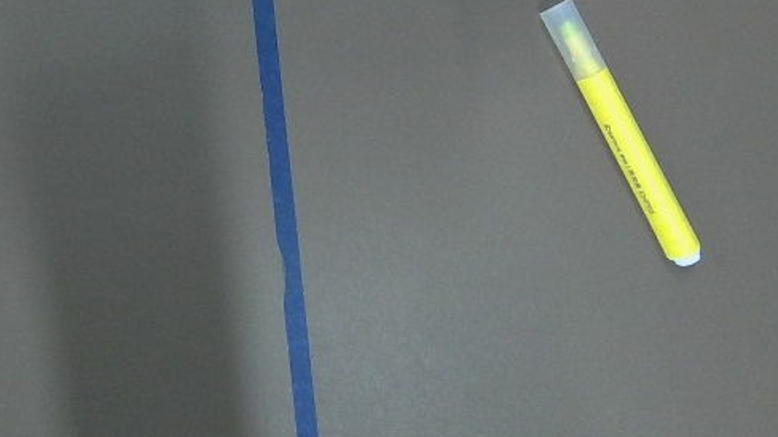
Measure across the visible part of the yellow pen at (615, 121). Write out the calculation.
Physical span ≈ 13.5 cm
Endpoints: (555, 5), (690, 263)
Span in the image = √((690 - 555)² + (263 - 5)²) = 291 px
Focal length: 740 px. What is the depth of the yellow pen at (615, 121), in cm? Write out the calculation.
Distance = focal length · physical span / span in the image = 740 · 13.5 / 291 = 34.3 cm
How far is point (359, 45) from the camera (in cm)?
35.1
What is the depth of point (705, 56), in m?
0.346
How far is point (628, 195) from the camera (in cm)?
35.0
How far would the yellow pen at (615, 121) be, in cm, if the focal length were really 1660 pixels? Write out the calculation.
Distance = focal length · physical span / span in the image = 1660 · 13.5 / 291 = 77.0 cm
